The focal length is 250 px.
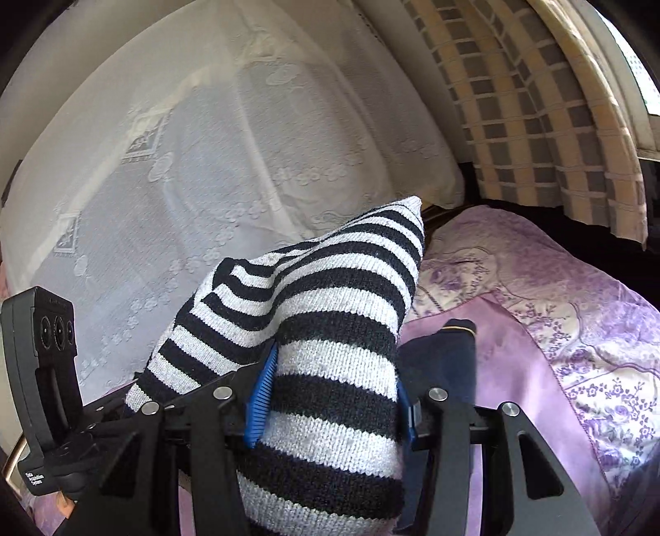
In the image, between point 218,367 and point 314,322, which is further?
point 218,367

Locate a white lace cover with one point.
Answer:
(206, 186)

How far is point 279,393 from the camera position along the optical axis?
0.088m

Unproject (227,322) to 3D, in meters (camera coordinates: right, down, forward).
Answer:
(-0.075, 0.030, 0.171)

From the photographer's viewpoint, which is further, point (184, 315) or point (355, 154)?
point (355, 154)

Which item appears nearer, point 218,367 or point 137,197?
point 218,367

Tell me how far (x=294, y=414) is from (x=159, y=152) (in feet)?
2.336

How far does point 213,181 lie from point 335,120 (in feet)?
1.029

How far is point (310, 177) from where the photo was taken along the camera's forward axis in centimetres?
52.7

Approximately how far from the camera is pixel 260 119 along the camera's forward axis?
48.3cm

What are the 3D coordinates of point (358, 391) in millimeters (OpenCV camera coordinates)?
(9, 37, 80)

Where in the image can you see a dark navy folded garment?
(441,355)

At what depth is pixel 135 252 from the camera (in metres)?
0.559

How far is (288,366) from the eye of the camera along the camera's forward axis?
0.094 metres

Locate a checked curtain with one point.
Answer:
(536, 116)

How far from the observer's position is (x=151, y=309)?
61.7 cm

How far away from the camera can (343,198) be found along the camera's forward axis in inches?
21.59

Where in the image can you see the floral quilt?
(578, 330)

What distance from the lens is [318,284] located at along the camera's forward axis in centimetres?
11.8

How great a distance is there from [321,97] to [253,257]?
1.368 ft

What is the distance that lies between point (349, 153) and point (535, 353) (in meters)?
0.525
